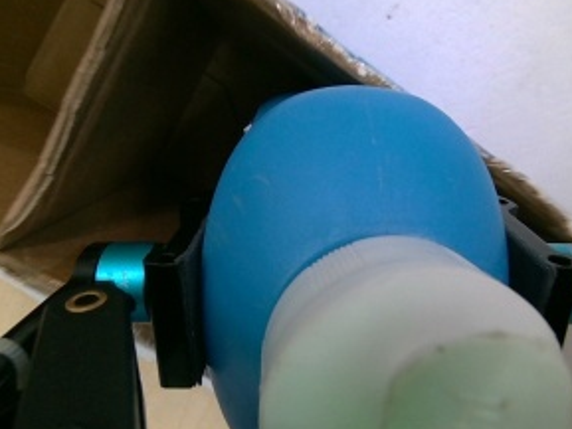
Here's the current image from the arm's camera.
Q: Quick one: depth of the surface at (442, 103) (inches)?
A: 10.5 in.
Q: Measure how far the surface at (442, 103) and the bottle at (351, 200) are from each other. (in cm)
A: Around 21.9 cm.
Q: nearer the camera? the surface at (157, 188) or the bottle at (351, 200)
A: I'd say the bottle at (351, 200).
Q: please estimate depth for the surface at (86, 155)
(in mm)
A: Depth: 136 mm.
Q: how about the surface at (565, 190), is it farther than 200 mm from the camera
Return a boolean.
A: true
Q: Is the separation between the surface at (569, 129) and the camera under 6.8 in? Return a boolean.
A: false
